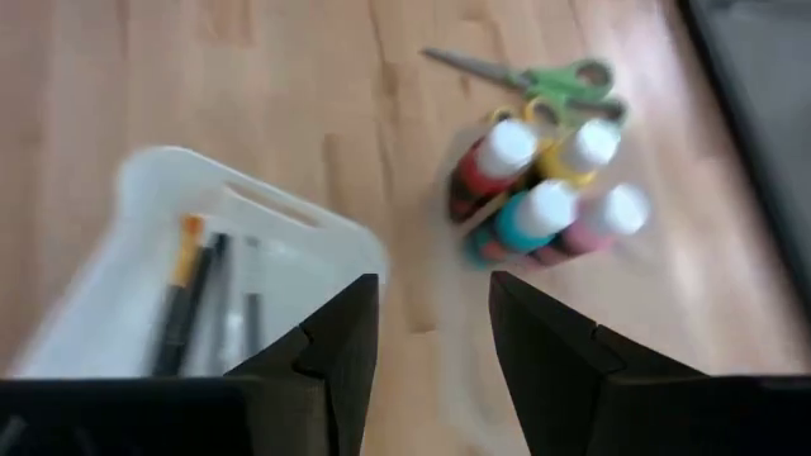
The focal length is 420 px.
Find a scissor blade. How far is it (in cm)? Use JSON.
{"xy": [494, 71], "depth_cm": 37.0}
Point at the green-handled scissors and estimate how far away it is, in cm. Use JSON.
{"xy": [573, 86], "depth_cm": 37.7}
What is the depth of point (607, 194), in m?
0.234
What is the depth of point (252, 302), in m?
0.270
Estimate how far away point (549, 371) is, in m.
0.074
